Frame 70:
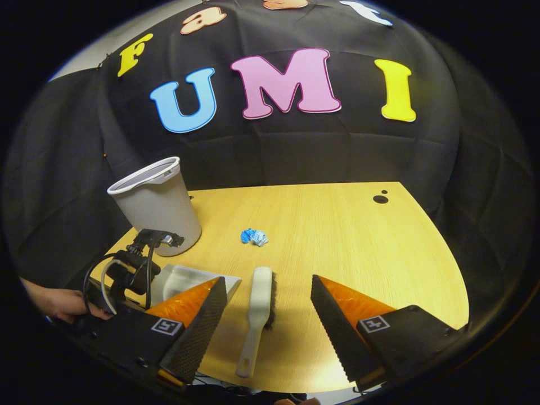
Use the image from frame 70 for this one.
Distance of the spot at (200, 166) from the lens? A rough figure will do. about 28 inches
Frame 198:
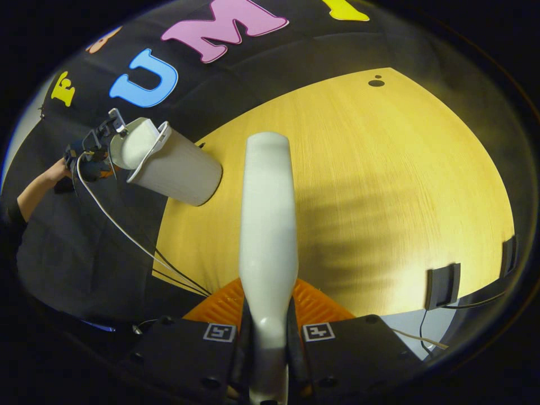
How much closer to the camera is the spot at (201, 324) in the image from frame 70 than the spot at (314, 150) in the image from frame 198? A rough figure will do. 12 inches
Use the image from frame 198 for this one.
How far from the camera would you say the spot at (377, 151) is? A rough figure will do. about 12 inches
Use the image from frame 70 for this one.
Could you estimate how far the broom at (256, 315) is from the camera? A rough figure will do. about 9 inches
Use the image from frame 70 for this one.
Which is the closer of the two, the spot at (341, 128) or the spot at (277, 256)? the spot at (277, 256)
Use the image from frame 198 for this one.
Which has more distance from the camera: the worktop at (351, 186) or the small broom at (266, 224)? the worktop
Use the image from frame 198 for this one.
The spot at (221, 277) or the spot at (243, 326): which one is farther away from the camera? the spot at (221, 277)
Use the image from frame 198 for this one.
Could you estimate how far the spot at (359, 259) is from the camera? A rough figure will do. about 10 inches
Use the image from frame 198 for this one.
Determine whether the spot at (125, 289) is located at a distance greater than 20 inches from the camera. yes
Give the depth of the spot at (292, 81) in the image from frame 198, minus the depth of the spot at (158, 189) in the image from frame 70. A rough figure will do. 8 inches
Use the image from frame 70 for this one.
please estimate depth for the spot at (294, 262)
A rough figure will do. about 14 inches
